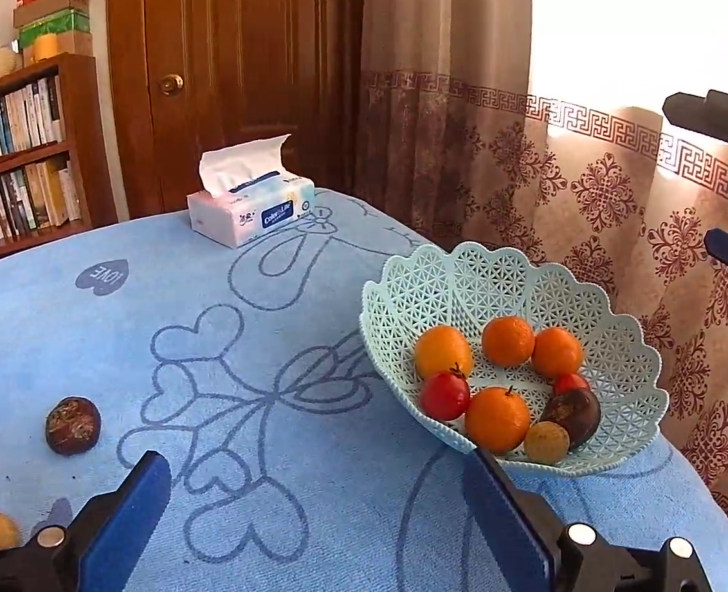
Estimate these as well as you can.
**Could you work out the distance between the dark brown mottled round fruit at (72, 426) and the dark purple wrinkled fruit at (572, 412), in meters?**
0.300 meters.

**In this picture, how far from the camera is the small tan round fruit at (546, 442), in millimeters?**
186 millimeters.

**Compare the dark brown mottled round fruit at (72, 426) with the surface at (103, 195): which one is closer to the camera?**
The dark brown mottled round fruit at (72, 426).

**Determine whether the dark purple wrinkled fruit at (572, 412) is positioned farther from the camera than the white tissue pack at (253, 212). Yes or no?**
No.

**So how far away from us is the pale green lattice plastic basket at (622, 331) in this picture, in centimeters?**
25.9 centimeters.

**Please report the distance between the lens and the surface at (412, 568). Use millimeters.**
154 millimeters.

